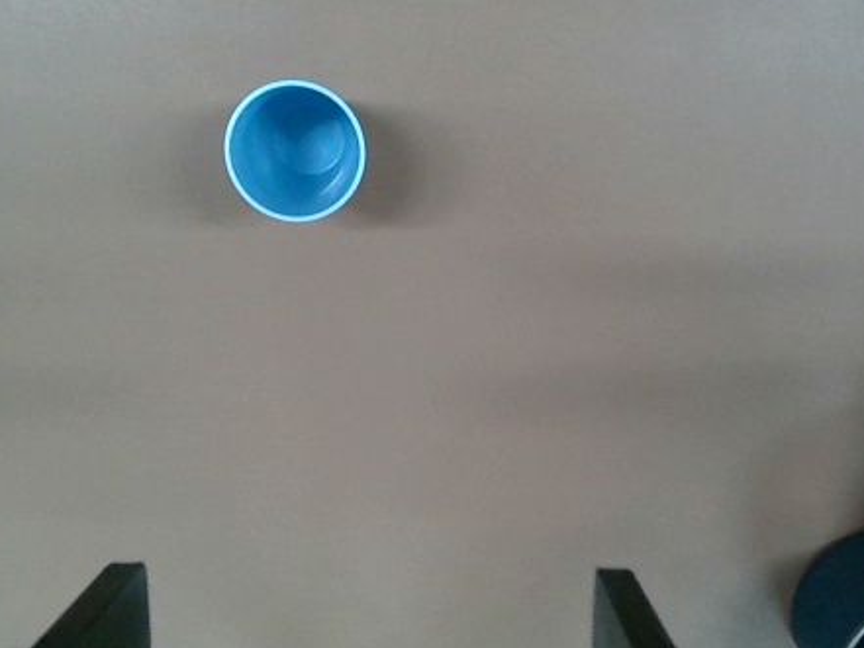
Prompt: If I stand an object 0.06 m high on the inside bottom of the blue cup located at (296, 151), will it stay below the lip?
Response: yes

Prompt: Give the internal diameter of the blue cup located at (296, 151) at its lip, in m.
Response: 0.07 m

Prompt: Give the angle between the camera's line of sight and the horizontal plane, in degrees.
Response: 72°

